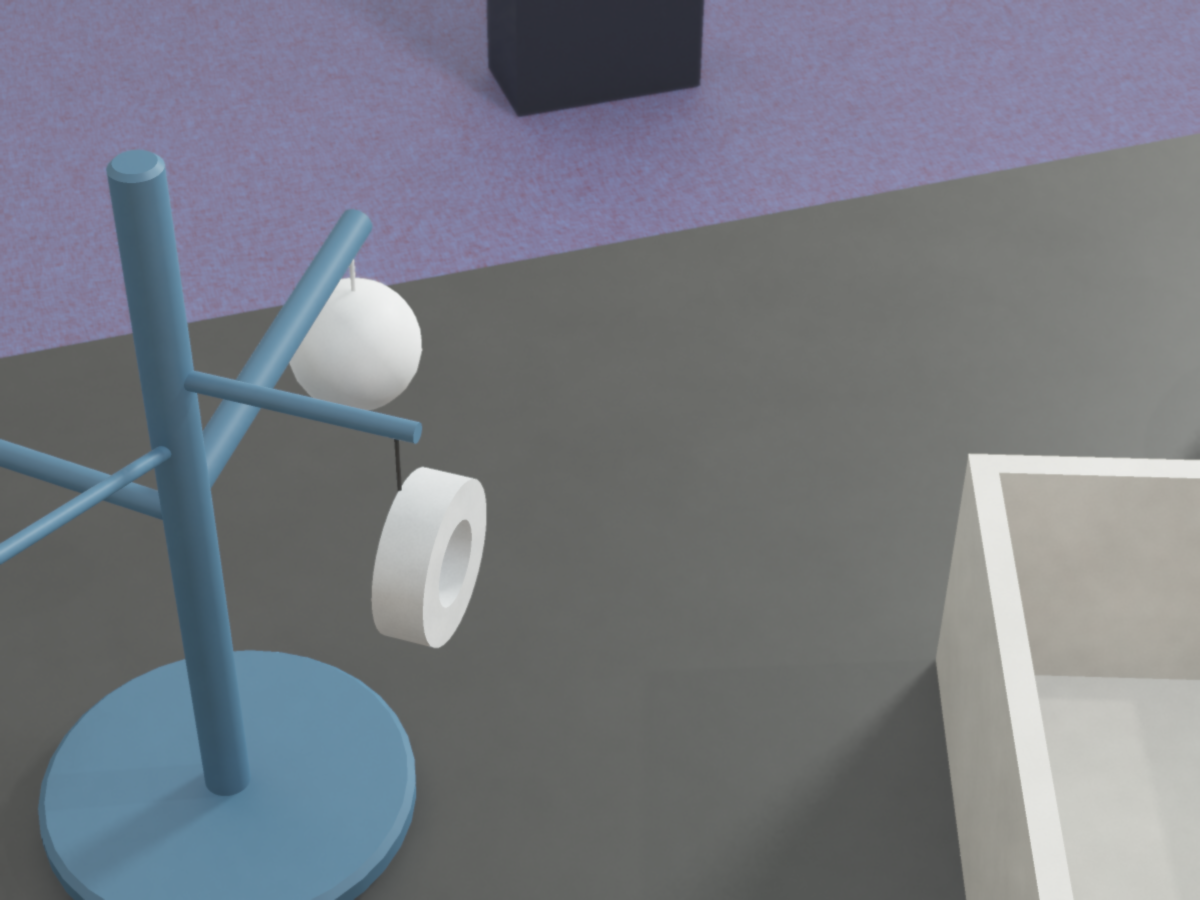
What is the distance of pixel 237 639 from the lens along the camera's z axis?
957mm

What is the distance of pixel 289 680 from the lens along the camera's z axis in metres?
0.919

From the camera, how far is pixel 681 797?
0.889 m

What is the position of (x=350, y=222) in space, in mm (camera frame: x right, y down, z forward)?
(-101, -92, 864)

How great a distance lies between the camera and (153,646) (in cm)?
95.3

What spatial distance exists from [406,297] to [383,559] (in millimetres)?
450

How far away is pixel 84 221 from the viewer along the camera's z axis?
109.66 inches

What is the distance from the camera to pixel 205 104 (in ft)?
9.891

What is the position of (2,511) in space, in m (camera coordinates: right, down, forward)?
(-0.287, 0.030, 1.022)

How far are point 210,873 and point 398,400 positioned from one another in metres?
0.321

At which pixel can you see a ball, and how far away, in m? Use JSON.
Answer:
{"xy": [359, 347], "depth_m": 0.877}

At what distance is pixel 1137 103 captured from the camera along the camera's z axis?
3047mm

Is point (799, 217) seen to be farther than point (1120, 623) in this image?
Yes

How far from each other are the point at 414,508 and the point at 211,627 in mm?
124

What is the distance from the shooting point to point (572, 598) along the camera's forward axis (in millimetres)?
980

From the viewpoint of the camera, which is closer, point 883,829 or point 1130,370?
point 883,829

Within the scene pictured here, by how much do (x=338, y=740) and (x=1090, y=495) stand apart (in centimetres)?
32.8

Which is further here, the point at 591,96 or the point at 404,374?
the point at 591,96
